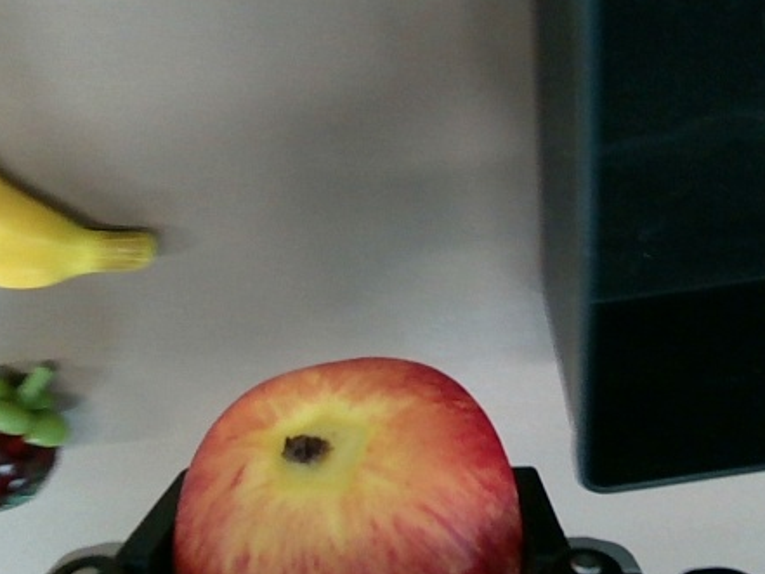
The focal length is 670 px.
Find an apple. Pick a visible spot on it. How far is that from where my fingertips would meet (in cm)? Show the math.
Where the fingertips would meet: at (360, 495), depth ~ 16.4 cm
Apple: at (349, 507), depth ~ 10.6 cm
Ahead = object depth - fingertip depth = 10.6 - 16.4 = -5.8 cm
Right of the fingertips ~ 0.2 cm
Down from the fingertips ~ -2.0 cm
Straight-line distance = sqrt(ahead**2 + right**2 + down**2) = sqrt((-5.8)**2 + 0.2**2 + (-2.0)**2) = 6.1 cm
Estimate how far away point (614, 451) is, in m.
0.28
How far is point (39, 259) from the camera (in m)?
0.27
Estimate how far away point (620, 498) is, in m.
0.44
